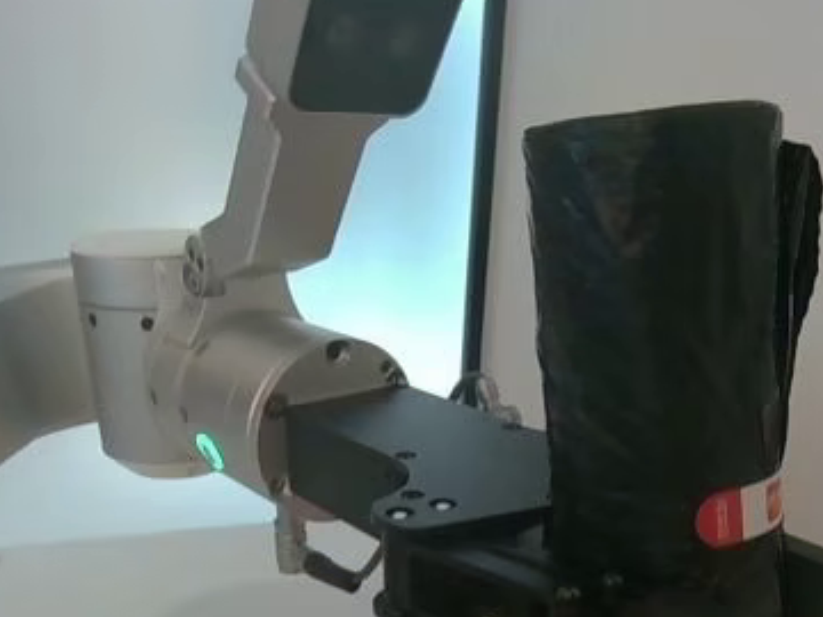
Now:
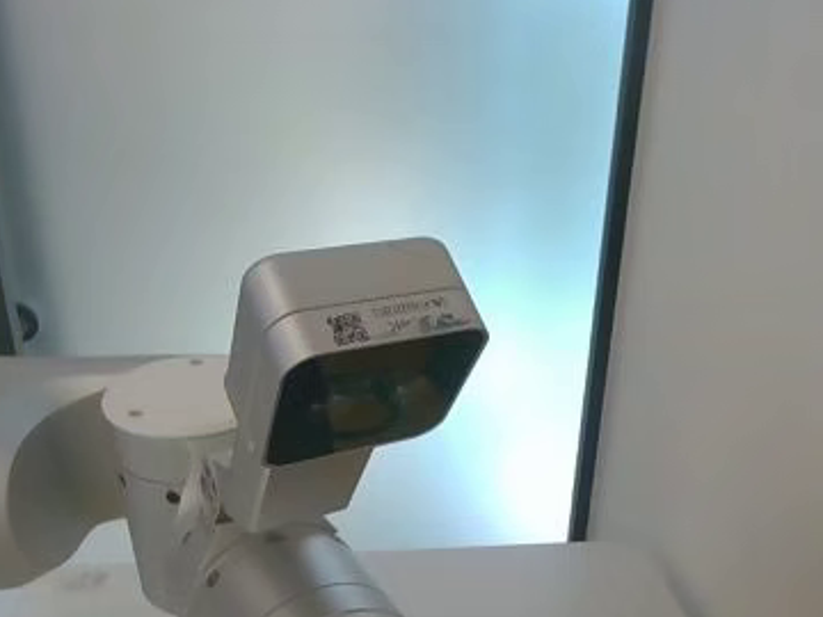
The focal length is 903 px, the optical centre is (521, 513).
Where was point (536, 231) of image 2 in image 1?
[406, 220]
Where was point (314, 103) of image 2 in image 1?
[185, 96]
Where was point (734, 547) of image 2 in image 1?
hidden
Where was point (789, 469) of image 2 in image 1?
hidden
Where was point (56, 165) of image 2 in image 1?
out of view
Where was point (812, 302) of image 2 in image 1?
hidden
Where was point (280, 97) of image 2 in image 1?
[150, 88]
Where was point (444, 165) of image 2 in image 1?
hidden
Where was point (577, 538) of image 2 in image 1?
hidden
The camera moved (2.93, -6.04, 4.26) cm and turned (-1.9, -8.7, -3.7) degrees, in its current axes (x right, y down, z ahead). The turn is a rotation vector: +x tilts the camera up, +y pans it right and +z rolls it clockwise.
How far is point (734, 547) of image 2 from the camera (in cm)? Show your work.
Same point in image 1: hidden, so can't triangulate
Depth ≈ 62.2 cm
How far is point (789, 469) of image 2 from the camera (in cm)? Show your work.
Same point in image 1: hidden, so can't triangulate
Depth ≈ 53.9 cm
